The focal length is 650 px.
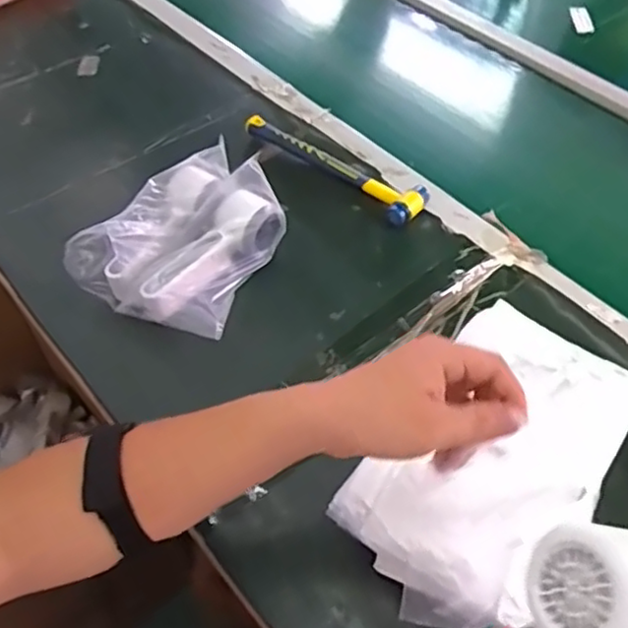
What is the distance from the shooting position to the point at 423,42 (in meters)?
2.336

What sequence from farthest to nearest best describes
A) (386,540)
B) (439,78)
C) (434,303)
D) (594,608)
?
(439,78) > (434,303) > (386,540) > (594,608)

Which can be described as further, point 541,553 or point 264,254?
point 264,254

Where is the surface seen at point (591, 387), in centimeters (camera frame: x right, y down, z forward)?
(22.4, 5.9, 52.7)

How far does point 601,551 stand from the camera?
28.7 centimetres

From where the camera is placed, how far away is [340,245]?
2.298 ft

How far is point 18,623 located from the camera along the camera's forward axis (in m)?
0.947

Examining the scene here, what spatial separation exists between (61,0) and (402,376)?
949 mm

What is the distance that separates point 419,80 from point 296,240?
1922mm

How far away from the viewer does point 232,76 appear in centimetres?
89.4

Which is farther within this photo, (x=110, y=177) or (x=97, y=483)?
(x=110, y=177)

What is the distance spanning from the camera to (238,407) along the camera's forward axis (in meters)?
0.400

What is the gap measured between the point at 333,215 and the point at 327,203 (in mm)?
21

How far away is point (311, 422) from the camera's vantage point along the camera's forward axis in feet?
1.289

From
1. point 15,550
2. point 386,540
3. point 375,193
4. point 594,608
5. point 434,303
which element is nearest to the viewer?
point 594,608

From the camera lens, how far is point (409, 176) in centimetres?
76.6

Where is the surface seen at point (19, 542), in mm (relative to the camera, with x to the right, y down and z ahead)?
(-168, 130, 371)

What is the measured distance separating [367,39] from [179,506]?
87.09 inches

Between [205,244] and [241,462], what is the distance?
0.293 m

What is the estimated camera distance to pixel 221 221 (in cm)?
64.6

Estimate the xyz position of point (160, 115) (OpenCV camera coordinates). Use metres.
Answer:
(-0.197, -0.255, 0.839)

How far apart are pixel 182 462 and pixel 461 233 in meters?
0.439

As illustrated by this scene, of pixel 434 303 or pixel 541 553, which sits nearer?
pixel 541 553
